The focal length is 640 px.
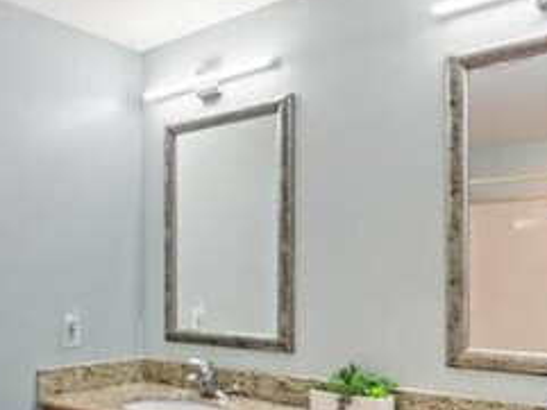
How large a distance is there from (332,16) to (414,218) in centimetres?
75

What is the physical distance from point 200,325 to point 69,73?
113 centimetres

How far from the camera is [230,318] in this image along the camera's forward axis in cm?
246

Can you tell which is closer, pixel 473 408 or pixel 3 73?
pixel 473 408

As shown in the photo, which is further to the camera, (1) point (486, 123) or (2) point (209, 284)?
(2) point (209, 284)

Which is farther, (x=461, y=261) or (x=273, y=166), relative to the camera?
(x=273, y=166)

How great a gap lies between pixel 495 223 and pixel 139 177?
57.2 inches

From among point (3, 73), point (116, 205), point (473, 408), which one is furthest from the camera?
point (116, 205)

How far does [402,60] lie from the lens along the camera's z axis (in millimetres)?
2166

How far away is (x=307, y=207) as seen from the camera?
7.58 ft

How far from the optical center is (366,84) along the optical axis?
87.8 inches

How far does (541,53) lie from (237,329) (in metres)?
1.29

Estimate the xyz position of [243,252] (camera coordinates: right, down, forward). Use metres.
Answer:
(-0.13, 0.19, 2.46)

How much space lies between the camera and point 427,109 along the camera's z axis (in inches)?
82.9

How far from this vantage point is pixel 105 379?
8.11 feet

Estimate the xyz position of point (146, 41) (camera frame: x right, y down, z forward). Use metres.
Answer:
(-0.56, -0.68, 2.78)

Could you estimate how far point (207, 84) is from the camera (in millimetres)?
2583

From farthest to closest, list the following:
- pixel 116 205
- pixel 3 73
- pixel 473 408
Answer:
pixel 116 205 > pixel 3 73 > pixel 473 408

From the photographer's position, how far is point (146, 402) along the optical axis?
7.40 ft

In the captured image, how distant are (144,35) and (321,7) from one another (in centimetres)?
77

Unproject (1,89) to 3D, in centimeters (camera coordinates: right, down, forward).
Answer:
(-98, -42, 222)

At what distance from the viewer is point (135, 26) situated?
8.55 ft

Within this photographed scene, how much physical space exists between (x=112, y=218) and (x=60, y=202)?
0.28 m
